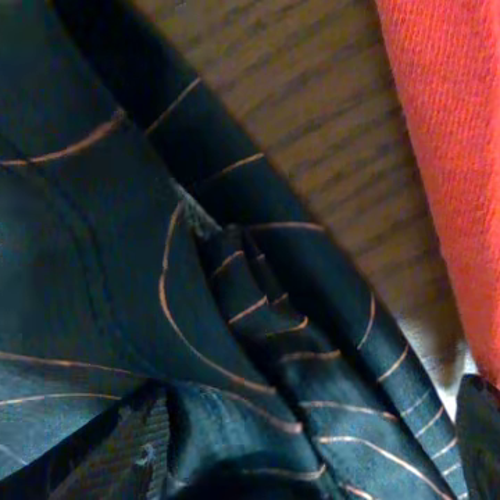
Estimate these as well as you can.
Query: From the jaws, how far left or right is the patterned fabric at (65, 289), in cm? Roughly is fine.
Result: Around 4 centimetres to the left.
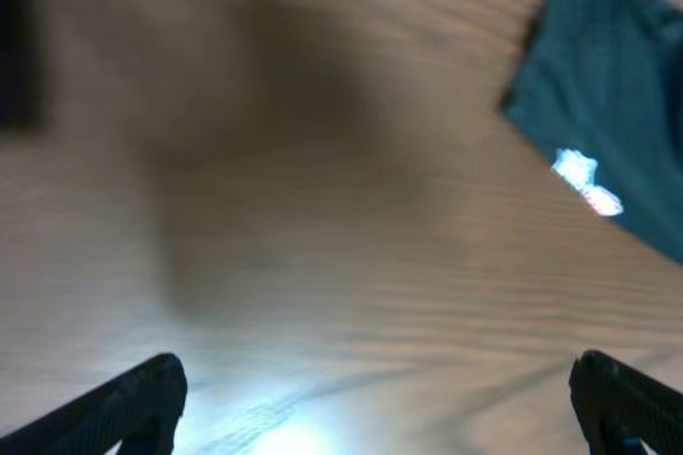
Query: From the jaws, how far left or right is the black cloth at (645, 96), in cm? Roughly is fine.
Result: Around 19 centimetres to the right.
